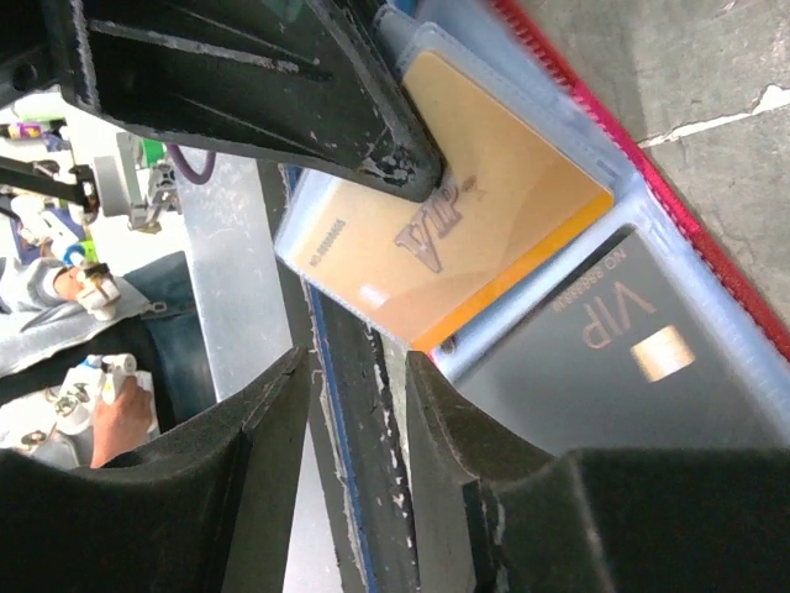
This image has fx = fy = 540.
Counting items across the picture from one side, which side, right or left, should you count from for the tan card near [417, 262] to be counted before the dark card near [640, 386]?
Left.
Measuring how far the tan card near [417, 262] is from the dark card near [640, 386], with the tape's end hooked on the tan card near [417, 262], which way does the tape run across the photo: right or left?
Right.
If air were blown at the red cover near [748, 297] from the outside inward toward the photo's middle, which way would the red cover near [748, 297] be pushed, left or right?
Left.
